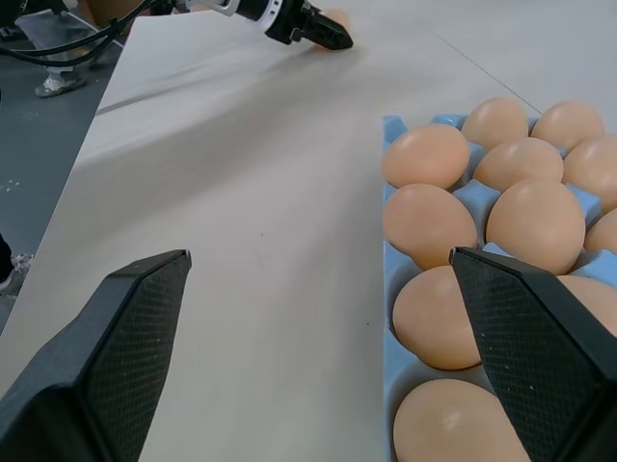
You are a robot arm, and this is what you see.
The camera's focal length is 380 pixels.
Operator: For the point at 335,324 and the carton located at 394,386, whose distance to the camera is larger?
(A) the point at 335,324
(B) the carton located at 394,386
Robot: A
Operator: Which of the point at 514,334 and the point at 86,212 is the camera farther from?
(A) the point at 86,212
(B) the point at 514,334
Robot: A
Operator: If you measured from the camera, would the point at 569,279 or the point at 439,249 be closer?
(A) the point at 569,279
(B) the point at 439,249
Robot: A
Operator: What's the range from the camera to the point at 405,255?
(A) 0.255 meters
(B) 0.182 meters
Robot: B
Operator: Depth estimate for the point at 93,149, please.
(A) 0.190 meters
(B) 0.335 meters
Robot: B
